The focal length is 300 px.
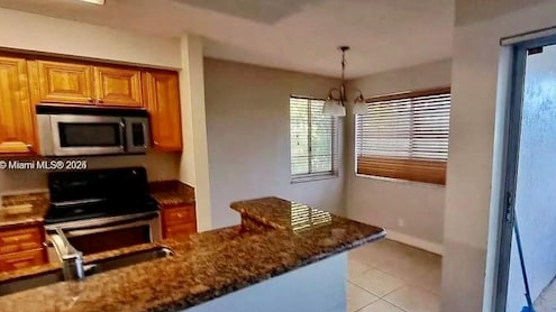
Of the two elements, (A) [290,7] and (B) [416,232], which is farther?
(B) [416,232]

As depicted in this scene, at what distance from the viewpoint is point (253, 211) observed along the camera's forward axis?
164 cm

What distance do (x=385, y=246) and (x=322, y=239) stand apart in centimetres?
316

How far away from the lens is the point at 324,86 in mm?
4498

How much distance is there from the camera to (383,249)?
149 inches

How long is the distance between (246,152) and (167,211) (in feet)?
4.45

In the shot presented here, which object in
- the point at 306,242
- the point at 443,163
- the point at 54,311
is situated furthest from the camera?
the point at 443,163

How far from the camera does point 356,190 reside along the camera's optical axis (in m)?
4.71

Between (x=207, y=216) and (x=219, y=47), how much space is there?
1666mm

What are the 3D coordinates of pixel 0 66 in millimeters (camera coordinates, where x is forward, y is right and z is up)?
(2433, -2004, 644)

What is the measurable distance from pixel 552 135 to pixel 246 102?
10.1 feet

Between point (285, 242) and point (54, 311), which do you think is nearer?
point (54, 311)

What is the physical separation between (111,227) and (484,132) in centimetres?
274

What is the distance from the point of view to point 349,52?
10.4ft

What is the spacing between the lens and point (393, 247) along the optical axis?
3860mm

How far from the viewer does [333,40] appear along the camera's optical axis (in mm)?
2821

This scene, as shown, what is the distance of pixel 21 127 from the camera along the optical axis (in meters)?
2.52

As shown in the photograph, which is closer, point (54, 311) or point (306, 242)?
point (54, 311)

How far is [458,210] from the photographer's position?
1.80 meters

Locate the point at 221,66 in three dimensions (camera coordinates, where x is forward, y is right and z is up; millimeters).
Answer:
(3638, -635, 1036)

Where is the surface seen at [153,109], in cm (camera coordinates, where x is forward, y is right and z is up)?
(294, -114, 43)

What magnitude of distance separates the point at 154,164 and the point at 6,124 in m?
1.15

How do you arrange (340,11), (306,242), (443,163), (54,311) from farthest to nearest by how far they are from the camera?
(443,163), (340,11), (306,242), (54,311)
